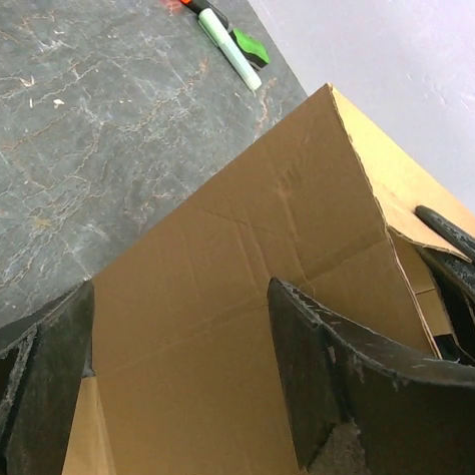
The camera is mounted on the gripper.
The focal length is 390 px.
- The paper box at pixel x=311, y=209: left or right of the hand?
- Relative to my fingers, the paper box at pixel x=311, y=209 is on my right.
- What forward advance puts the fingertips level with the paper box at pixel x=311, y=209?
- Ignoring sideways offset, the paper box at pixel x=311, y=209 is ahead of the fingertips along the tool axis by 0.016 m.
